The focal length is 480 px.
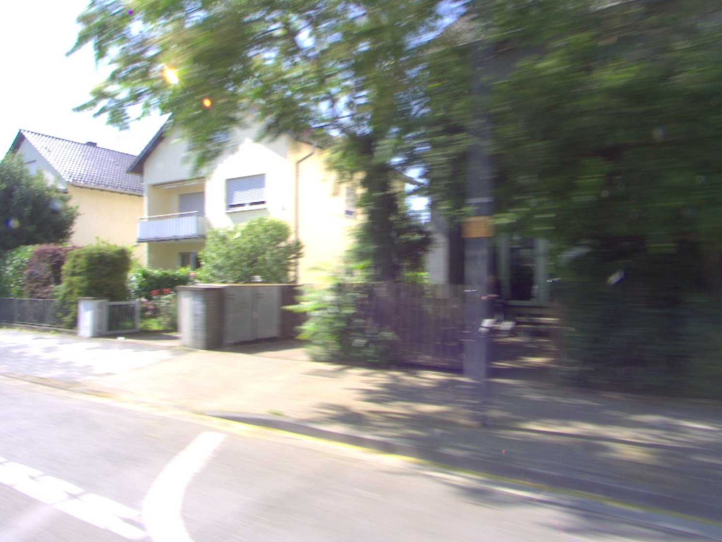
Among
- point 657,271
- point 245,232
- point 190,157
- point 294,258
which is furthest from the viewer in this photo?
point 294,258

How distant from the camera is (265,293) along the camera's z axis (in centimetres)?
1099

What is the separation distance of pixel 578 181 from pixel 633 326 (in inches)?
75.0

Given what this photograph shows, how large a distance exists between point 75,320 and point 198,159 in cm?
707

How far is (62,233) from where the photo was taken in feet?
62.6

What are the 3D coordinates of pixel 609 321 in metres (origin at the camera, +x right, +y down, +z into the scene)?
(3.16, 0.62, 6.14)

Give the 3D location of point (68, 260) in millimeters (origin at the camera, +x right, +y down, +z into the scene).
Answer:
(-8031, -274, 13012)

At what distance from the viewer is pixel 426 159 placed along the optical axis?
21.3 feet

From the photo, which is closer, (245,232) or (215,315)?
(215,315)

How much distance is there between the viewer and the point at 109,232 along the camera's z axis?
95.6 ft

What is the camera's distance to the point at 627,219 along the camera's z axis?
5.18 m

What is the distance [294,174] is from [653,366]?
15.2 m

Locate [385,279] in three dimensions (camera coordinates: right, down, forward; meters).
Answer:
(0.42, 0.15, 8.04)

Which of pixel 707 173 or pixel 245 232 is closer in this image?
pixel 707 173

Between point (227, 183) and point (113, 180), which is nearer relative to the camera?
point (227, 183)

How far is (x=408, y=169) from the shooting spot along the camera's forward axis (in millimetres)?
6285

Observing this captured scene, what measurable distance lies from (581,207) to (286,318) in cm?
790

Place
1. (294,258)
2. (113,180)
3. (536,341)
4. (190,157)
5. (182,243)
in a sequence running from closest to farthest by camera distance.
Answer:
(190,157) < (536,341) < (294,258) < (182,243) < (113,180)

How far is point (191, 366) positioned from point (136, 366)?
101 cm

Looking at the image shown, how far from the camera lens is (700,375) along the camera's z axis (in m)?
5.60

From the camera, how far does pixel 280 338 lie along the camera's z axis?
11.6 meters

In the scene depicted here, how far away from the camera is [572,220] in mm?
5626

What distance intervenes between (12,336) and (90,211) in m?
18.3
